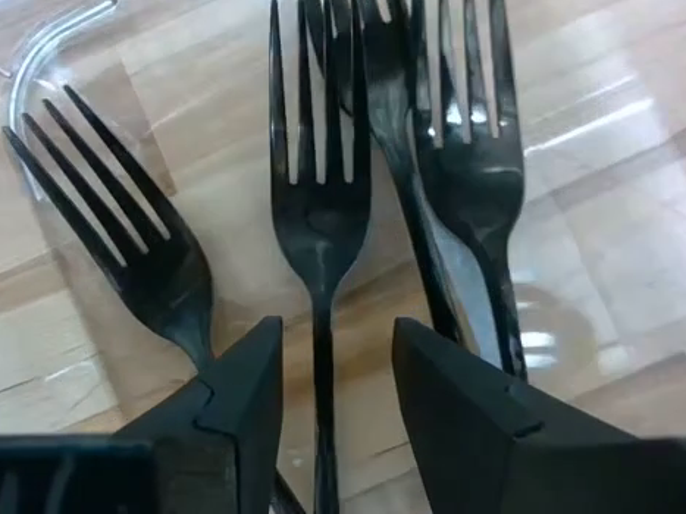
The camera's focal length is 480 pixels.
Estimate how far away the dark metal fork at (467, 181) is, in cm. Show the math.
Physical span ≈ 2.4 cm
Edges: (425, 187), (523, 175)
Apparent span = √((523 − 425)² + (187 − 175)²) = 99 px
Distance = focal length × physical span ÷ apparent span = 480 × 2.4 ÷ 99 = 11.6 cm
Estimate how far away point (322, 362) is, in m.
0.116
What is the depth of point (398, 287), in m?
0.119
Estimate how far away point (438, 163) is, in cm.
11.3
